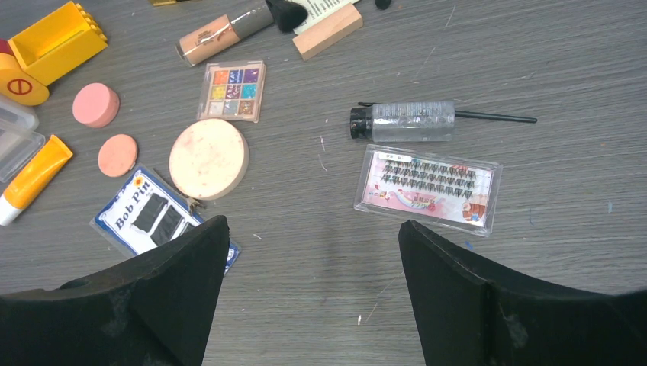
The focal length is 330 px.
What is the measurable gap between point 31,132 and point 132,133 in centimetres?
15.6

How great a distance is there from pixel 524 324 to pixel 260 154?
0.312m

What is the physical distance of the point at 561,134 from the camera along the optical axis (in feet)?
0.943

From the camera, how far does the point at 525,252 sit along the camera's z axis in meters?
0.273

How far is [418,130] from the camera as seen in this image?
0.290 meters

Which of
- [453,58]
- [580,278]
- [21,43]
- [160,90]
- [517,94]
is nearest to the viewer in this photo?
[580,278]

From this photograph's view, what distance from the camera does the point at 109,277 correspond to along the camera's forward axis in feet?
0.263

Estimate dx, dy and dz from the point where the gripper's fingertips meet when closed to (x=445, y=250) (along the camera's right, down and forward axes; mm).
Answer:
(43, 2, -46)

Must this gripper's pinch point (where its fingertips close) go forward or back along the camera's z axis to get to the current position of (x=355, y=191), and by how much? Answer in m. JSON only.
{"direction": "forward", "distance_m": 0.168}

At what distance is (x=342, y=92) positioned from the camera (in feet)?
1.131

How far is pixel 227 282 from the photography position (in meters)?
0.325

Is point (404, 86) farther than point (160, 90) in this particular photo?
No

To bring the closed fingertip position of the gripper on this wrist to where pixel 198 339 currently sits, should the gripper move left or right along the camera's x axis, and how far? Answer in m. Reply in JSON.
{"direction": "left", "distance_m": 0.039}

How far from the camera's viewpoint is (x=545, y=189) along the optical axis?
0.280 m

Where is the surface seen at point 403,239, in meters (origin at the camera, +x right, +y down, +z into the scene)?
(0.037, 0.023, 0.143)

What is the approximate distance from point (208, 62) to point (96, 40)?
0.165 metres

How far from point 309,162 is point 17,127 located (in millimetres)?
393

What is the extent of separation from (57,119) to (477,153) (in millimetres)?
509

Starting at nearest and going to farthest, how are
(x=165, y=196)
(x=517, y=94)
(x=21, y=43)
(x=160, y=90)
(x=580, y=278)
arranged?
(x=580, y=278) < (x=517, y=94) < (x=165, y=196) < (x=160, y=90) < (x=21, y=43)

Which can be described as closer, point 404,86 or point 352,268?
point 352,268

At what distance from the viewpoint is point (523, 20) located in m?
0.319

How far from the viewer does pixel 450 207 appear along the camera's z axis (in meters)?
0.293

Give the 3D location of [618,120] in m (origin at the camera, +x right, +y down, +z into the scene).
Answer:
(0.256, -0.058, 0.280)

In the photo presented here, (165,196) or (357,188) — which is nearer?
(357,188)

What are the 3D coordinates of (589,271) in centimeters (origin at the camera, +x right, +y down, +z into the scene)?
(21.5, 6.7, 26.0)

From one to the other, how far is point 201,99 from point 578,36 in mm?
386

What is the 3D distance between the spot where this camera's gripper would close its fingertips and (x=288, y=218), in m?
0.180
